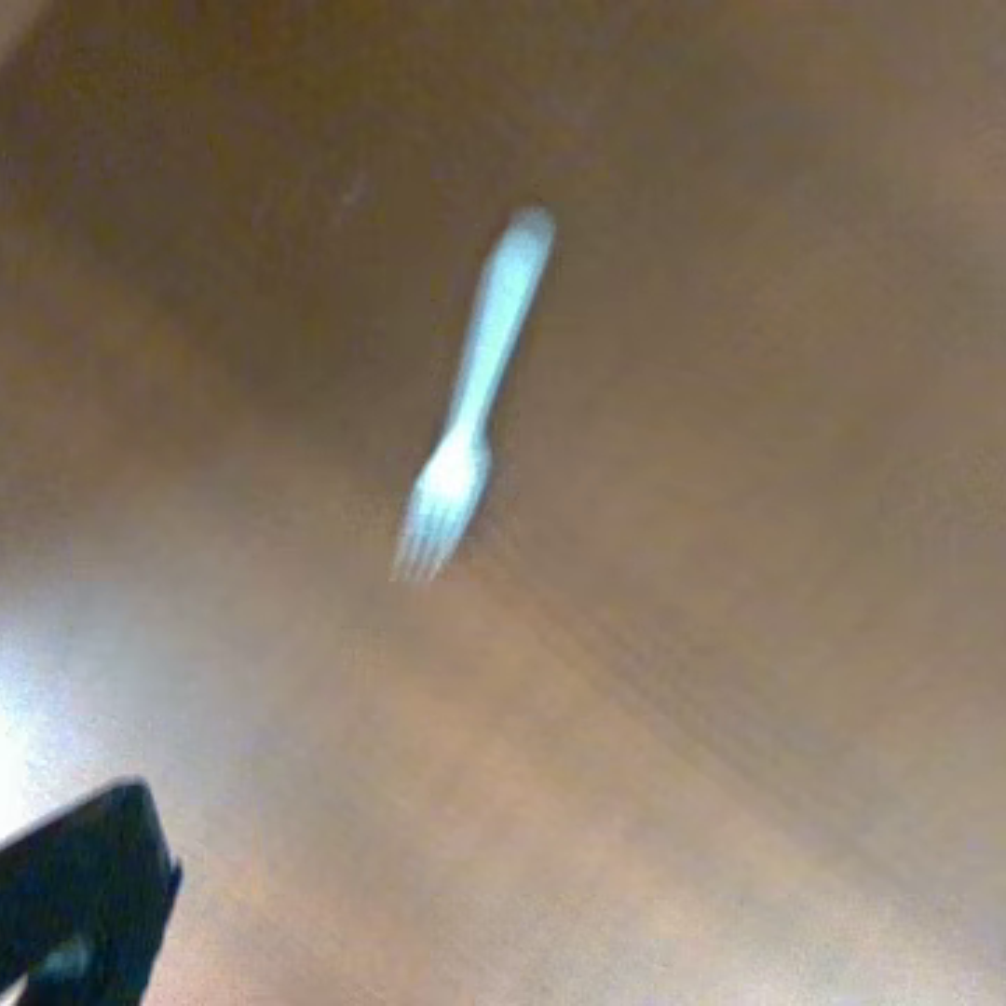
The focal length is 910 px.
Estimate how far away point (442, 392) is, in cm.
42.2
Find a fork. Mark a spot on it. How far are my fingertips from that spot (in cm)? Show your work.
Where the fingertips would meet: pixel (602, 825), depth ≈ 9.5 cm
Fork: pixel (465, 406), depth ≈ 42.0 cm
Forward = object depth - fingertip depth = 42.0 - 9.5 = 32.5 cm
Right of the fingertips ≈ -6.7 cm
Down from the fingertips ≈ -7.9 cm
Total distance = √(forward² + right² + down²) = √(32.5² + (-6.7)² + (-7.9)²) = 34.1 cm
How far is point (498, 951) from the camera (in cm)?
41.5
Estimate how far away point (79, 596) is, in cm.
41.4
